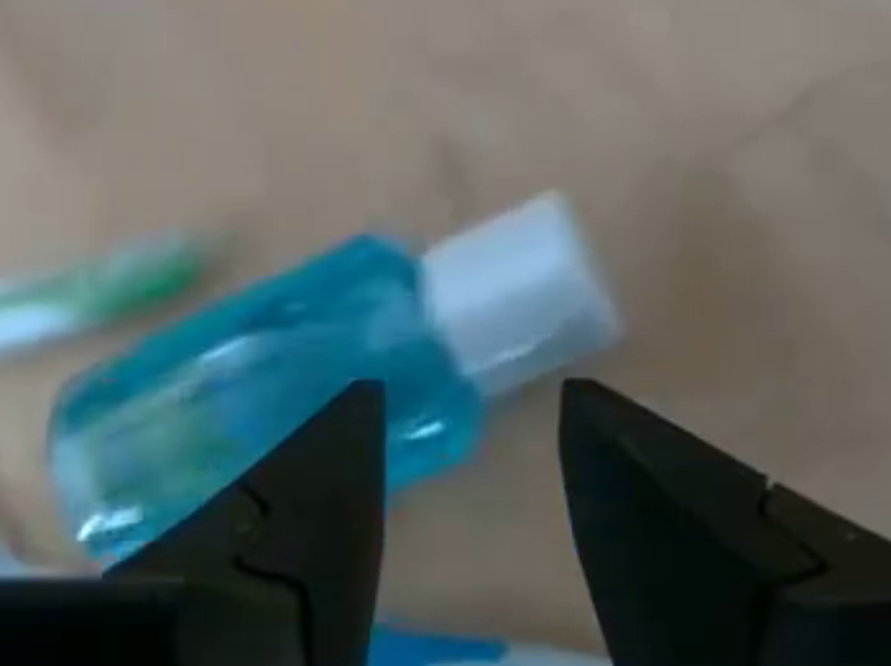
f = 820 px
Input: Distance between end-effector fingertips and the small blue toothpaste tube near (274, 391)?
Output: 2.9 centimeters
